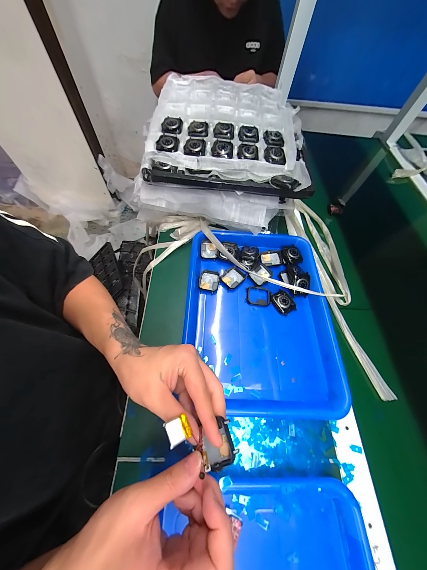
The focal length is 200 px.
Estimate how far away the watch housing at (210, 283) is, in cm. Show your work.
Endpoints: (209, 271), (209, 291)
Real size ≈ 4.0 cm
Size in the image = 291 − 271 = 20 px
Depth = focal length × real size ÷ size in the image = 200 × 4.0 ÷ 20 = 40.0 cm
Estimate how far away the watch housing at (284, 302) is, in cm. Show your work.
Endpoints: (276, 292), (289, 313)
Real size ≈ 4.5 cm
Size in the image = √((289 − 276)² + (313 − 292)²) = 25 px
Depth = focal length × real size ÷ size in the image = 200 × 4.5 ÷ 25 = 36.0 cm
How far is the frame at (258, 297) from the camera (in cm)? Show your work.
Endpoints: (246, 296), (270, 296)
Real size ≈ 4.5 cm
Size in the image = 270 − 246 = 24 px
Depth = focal length × real size ÷ size in the image = 200 × 4.5 ÷ 24 = 37.5 cm
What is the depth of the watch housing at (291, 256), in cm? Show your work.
Endpoints: (281, 255), (301, 255)
Real size ≈ 4.2 cm
Size in the image = 301 − 281 = 20 px
Depth = focal length × real size ÷ size in the image = 200 × 4.2 ÷ 20 = 42.0 cm
